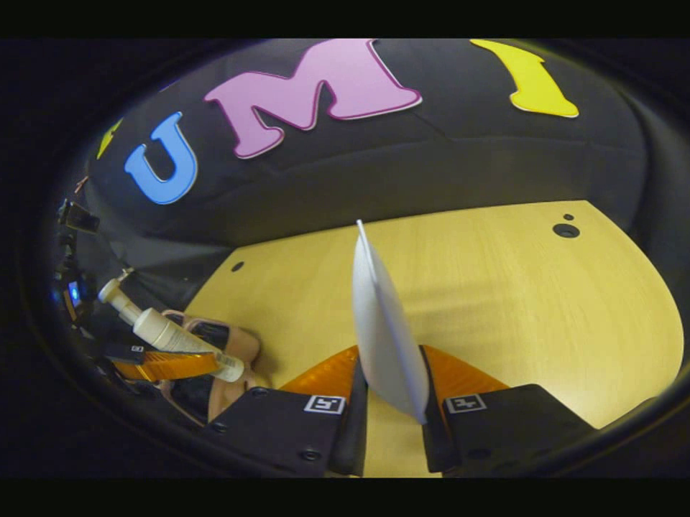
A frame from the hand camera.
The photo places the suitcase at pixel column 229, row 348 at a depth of two hundred sixty-six millimetres.
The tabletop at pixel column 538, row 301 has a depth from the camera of one hundred ninety-one millimetres.
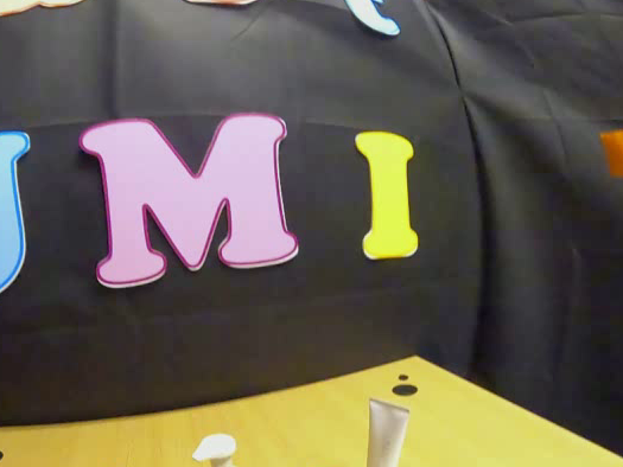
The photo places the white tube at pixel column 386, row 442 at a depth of three hundred ninety-two millimetres.
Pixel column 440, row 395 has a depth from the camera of seven hundred eleven millimetres.
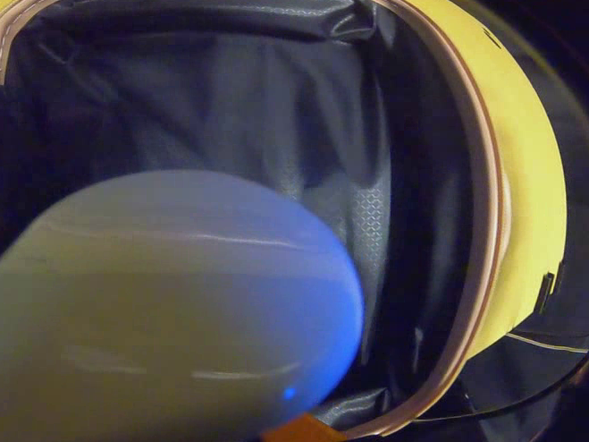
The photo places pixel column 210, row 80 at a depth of one hundred twenty-four millimetres.
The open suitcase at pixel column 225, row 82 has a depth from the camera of one hundred twenty-six millimetres.
